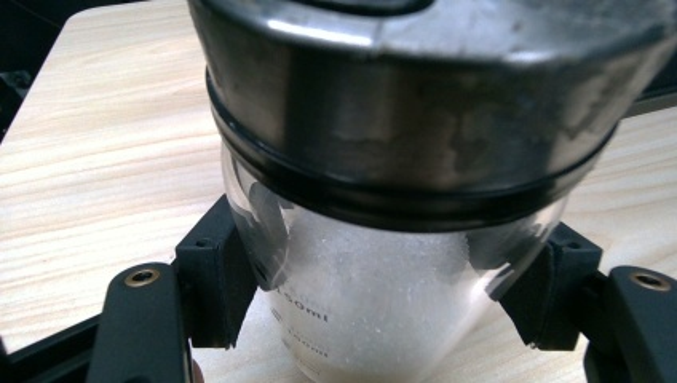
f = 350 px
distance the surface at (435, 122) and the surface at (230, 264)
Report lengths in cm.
5.6
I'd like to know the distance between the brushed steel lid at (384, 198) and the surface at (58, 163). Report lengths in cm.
24.1
